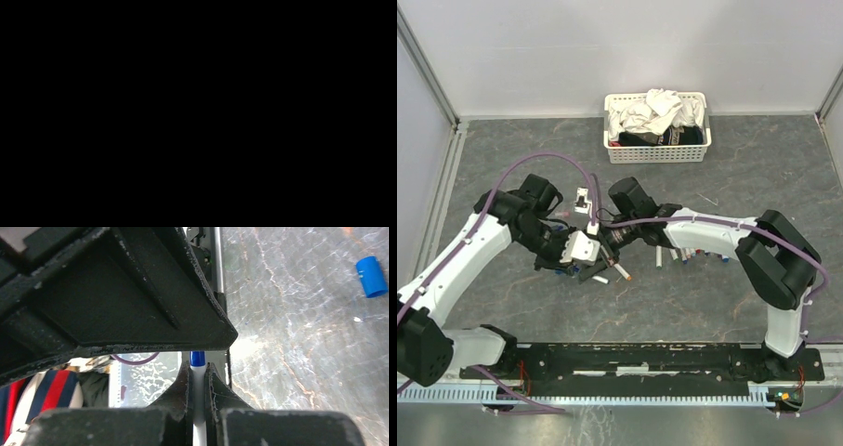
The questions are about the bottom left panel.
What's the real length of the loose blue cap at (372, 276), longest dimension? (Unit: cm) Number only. 3.3
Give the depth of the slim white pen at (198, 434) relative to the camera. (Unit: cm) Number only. 10.9
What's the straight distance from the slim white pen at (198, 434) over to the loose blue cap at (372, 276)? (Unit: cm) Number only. 18.0
